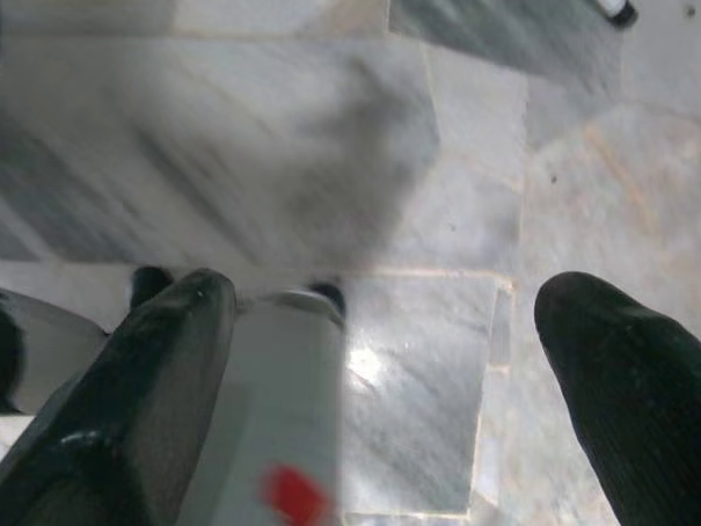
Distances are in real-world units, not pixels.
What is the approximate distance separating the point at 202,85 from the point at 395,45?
263 millimetres

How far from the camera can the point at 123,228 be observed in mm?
634

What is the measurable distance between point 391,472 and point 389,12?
0.621 m

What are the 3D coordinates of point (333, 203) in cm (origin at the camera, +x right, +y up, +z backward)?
(-2.3, 7.9, -62.8)

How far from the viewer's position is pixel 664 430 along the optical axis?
0.062m

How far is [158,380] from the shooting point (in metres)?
0.063

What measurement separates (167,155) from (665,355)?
2.152 ft

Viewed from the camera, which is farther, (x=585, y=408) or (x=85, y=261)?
(x=85, y=261)

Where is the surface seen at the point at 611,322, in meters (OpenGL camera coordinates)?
(0.041, -0.009, -0.075)

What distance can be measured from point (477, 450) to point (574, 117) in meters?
0.468

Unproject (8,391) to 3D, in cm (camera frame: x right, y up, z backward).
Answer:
(-23.2, -8.7, -31.8)

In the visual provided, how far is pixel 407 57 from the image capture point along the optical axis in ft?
2.049

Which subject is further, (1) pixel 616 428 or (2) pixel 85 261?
(2) pixel 85 261

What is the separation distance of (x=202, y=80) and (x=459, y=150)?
1.166 feet

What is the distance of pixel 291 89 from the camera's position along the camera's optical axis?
62.7 centimetres

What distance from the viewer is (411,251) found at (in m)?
0.627

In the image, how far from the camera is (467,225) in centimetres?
62.7

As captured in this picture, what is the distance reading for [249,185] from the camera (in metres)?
0.630

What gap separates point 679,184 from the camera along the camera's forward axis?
628 millimetres

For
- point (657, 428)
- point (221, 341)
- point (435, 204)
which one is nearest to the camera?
point (657, 428)

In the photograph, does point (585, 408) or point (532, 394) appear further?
point (532, 394)

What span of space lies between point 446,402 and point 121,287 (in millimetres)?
467

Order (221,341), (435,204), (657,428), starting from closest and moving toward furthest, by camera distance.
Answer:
1. (657,428)
2. (221,341)
3. (435,204)
